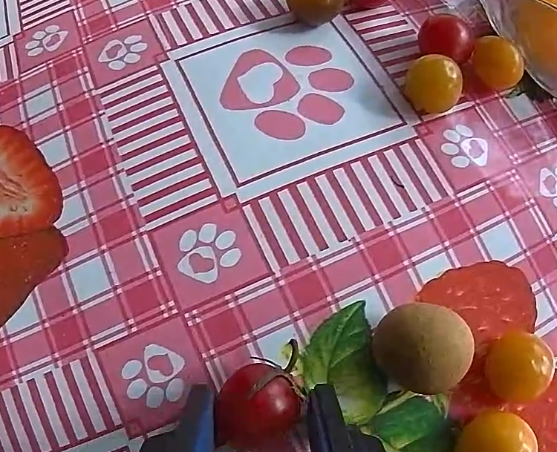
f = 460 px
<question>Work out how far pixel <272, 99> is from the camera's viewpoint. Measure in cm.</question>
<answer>approximately 16.0 cm</answer>
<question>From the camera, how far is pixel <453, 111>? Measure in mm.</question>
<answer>approximately 161 mm</answer>
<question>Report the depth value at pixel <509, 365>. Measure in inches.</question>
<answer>approximately 4.5 in</answer>
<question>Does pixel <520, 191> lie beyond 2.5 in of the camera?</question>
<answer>yep</answer>
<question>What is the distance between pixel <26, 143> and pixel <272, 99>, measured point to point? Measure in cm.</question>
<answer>approximately 9.3 cm</answer>
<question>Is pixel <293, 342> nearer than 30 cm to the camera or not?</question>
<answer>yep</answer>
